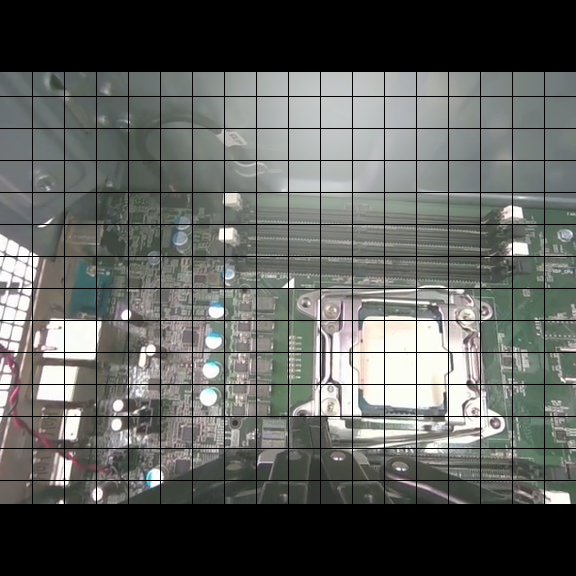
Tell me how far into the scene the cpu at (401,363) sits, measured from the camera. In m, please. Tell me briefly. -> 0.18 meters from the camera.
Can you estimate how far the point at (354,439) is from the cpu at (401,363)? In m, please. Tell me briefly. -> About 0.04 meters.
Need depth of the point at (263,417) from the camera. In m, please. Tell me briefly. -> Its depth is about 0.17 meters.
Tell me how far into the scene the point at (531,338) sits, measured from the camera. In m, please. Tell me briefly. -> About 0.19 meters from the camera.
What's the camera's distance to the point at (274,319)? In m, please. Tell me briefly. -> I'd estimate 0.19 meters.
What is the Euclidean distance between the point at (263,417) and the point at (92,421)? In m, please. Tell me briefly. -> About 0.08 meters.
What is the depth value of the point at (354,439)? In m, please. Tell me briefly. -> Around 0.17 meters.
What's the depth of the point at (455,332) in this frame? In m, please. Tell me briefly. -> I'd say 0.18 meters.
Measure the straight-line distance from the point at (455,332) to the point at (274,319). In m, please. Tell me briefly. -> About 0.09 meters.
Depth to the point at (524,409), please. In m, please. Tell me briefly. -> 0.18 meters.
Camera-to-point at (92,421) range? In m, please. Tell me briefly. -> I'd say 0.17 meters.
